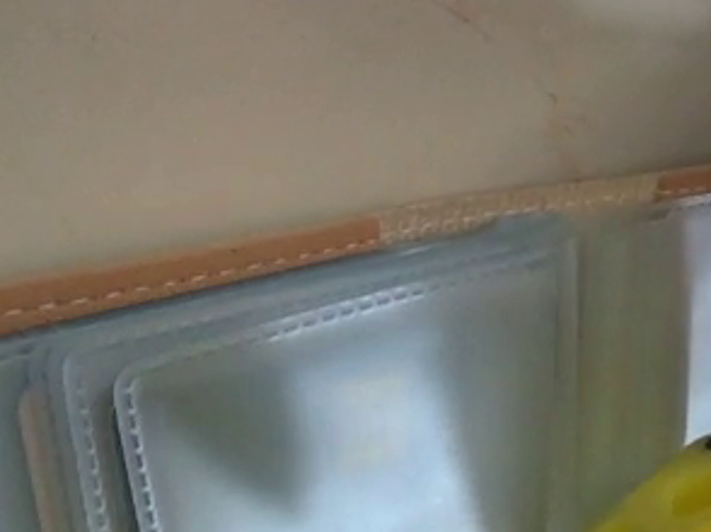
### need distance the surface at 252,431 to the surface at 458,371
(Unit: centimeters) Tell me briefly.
Best guess: 2.8 cm.

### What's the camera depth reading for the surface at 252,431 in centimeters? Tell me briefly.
It's about 10.2 cm away.

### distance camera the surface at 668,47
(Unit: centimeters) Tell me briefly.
Looks like 12.8 cm.

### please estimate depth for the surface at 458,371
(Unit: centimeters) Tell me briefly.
It's about 11.6 cm away.

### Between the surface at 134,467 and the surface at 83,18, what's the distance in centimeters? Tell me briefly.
About 4.3 cm, straight-line.

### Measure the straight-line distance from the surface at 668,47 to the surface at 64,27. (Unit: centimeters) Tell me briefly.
Around 7.8 cm.

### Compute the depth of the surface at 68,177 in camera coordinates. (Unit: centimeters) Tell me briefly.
Roughly 9.6 cm.

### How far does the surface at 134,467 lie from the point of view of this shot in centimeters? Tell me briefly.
The camera is 9.7 cm from the surface at 134,467.

